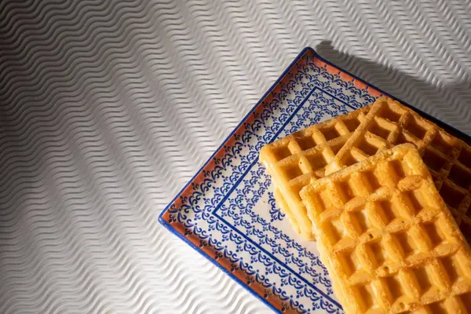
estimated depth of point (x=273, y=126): 0.51 m
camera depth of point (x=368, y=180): 0.43 m
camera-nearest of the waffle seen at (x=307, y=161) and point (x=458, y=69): the waffle seen at (x=307, y=161)
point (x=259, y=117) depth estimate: 0.51 m
